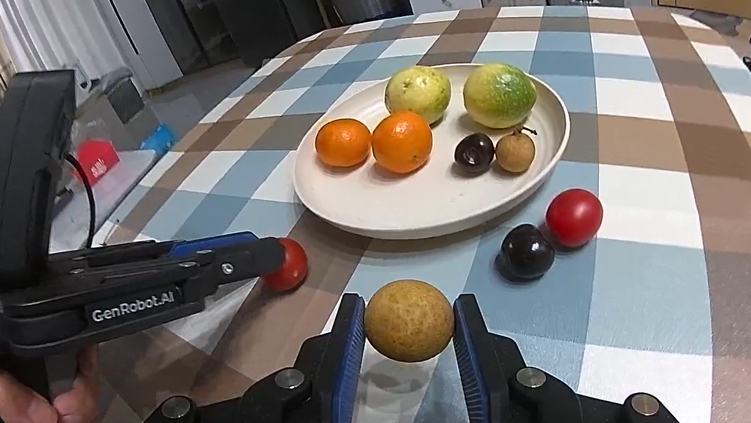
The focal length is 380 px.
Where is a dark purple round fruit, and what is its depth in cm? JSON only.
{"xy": [474, 154], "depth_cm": 23.5}
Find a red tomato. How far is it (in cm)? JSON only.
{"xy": [574, 216], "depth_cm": 17.9}
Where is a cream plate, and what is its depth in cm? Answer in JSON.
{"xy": [432, 202], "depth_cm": 24.2}
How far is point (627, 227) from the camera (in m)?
0.192
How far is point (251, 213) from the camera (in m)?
0.291
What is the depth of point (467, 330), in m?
0.098
